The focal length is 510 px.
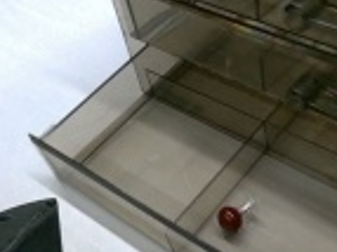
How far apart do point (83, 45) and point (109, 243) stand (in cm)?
15.0

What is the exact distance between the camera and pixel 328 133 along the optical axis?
201 millimetres

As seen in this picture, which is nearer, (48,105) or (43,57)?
(48,105)

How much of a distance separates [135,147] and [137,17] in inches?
2.38

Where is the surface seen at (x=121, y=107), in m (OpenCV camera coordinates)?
(-0.022, -0.009, 0.260)

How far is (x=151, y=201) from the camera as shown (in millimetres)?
229

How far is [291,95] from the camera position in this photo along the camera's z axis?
18.4 centimetres

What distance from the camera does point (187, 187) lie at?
0.230 m

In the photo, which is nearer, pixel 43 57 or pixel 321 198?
pixel 321 198

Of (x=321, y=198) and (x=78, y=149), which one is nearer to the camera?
(x=321, y=198)

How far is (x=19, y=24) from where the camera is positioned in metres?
0.361

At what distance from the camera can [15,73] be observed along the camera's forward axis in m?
0.321

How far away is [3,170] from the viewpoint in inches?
10.41

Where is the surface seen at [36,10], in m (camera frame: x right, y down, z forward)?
(-0.087, -0.077, 0.370)

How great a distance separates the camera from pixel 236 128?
0.787 feet

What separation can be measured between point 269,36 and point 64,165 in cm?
10.0

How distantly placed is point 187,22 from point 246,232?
0.292 ft
